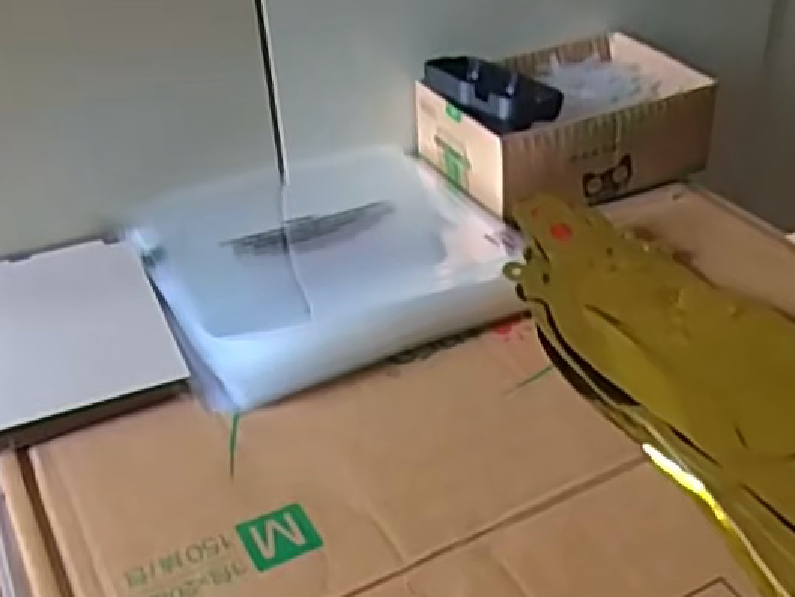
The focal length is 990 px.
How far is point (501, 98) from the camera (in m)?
0.690
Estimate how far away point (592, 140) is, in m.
0.724
